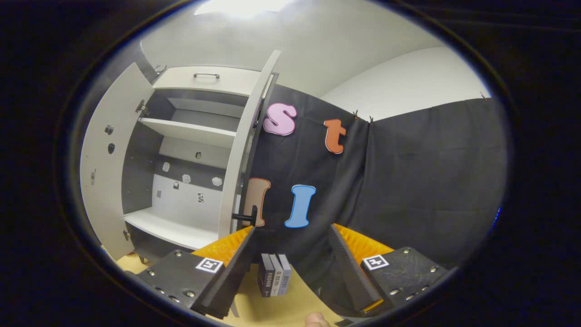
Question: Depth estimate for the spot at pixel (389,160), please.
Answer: Maybe 71.5 cm.

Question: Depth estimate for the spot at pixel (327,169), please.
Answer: Maybe 83.7 cm.

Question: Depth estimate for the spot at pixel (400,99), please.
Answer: Maybe 72.3 cm.

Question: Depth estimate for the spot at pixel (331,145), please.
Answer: Maybe 83.8 cm.

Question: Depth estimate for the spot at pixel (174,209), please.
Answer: Maybe 54.8 cm.

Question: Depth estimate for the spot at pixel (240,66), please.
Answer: Maybe 40.5 cm.

